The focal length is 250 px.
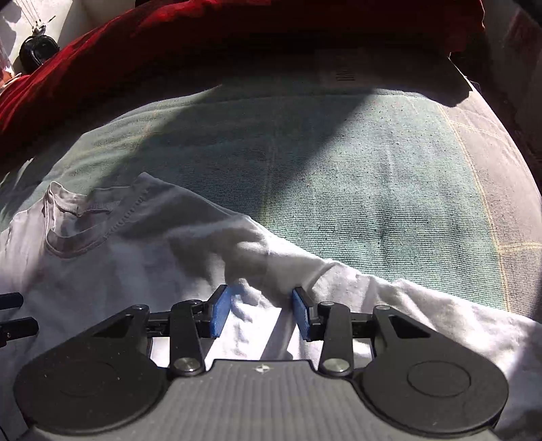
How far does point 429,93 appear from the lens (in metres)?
0.226

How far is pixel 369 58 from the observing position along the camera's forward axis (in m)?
0.271

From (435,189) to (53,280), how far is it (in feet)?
1.178

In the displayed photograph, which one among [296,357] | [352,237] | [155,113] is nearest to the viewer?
[296,357]

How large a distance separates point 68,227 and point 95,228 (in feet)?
0.177

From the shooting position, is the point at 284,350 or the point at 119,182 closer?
the point at 284,350

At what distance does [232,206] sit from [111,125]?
0.265m

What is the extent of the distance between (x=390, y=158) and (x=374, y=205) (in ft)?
0.173

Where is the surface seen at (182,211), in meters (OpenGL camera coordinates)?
(-0.063, 0.017, -0.187)

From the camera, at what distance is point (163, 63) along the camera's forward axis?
317 millimetres

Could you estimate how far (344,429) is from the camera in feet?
0.122

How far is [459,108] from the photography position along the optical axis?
0.211 metres

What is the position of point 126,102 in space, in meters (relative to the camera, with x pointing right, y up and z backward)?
(-0.222, 0.212, -0.322)

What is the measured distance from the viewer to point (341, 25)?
0.259 meters

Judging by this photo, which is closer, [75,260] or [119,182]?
[75,260]

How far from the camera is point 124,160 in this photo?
0.801ft

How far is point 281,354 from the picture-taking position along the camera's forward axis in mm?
134
